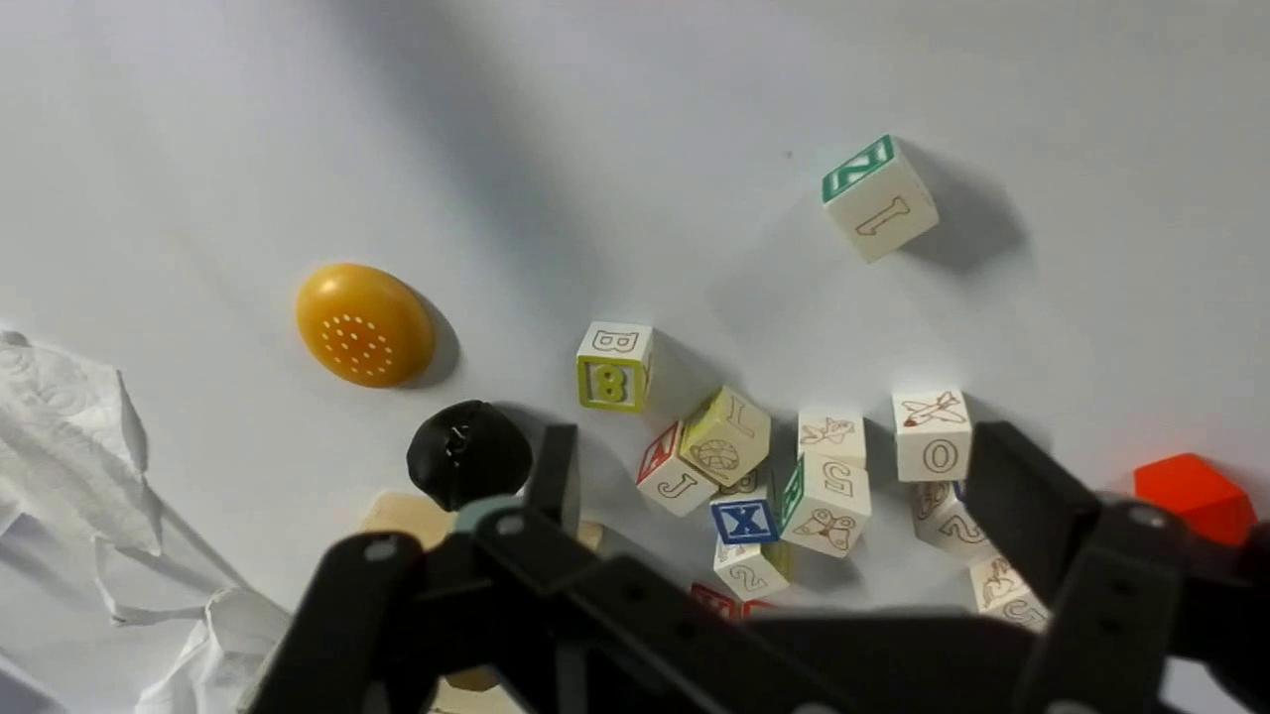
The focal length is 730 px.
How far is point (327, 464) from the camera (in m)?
0.450
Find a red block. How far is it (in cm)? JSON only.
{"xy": [1179, 484], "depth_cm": 31.7}
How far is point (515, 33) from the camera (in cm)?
28.4
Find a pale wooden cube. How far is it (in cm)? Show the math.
Position in the image: (879, 204)
Opposite edges: (850, 158), (903, 243)
Size in the image = sqrt((903 - 850)^2 + (243 - 158)^2) = 100 px
Physical size ≈ 3.8 cm
Depth = focal length * physical size / size in the image = 730 * 3.8 / 100 = 27.7 cm
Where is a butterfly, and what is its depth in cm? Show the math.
Position in the image: (839, 427)
Opposite edges: (803, 430), (853, 430)
Size in the image = 853 - 803 = 50 px
Physical size ≈ 2.3 cm
Depth = focal length * physical size / size in the image = 730 * 2.3 / 50 = 33.6 cm
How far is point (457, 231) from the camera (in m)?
0.339
